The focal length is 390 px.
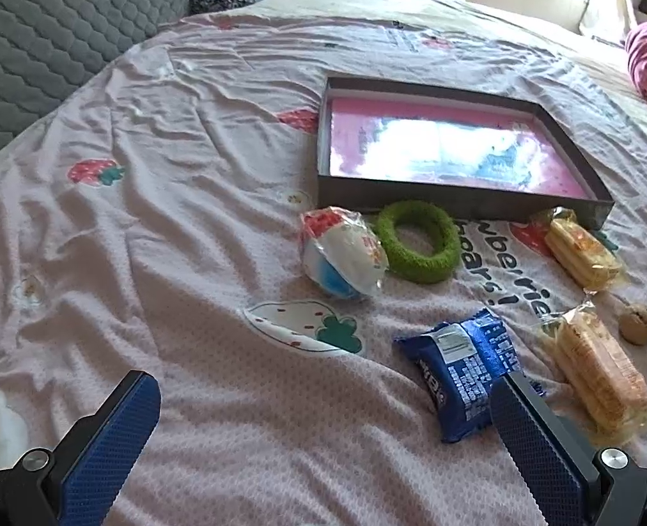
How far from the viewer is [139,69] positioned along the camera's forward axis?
0.55 m

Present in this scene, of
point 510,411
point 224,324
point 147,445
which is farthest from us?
point 224,324

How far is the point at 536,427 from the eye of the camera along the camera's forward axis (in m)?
0.08

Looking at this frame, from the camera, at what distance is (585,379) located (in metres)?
0.19

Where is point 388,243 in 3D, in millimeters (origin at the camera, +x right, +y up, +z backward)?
(48, 14, -288)

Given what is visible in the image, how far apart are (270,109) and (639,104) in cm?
87.9

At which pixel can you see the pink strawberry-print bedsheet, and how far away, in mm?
(181, 231), 299 mm

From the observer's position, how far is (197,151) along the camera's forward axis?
399mm

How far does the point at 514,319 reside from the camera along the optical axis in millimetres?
255

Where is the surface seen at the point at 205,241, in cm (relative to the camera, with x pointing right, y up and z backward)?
(-9.1, 1.6, -29.6)

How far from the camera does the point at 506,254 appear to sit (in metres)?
0.31

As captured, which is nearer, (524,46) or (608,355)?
(608,355)

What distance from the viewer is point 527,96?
537 mm

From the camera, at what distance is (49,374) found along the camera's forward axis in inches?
8.06

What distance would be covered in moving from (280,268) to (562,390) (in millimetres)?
212

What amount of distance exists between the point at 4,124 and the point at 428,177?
2.021ft

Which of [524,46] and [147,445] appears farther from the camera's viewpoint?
[524,46]

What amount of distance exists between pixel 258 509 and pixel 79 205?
300 mm
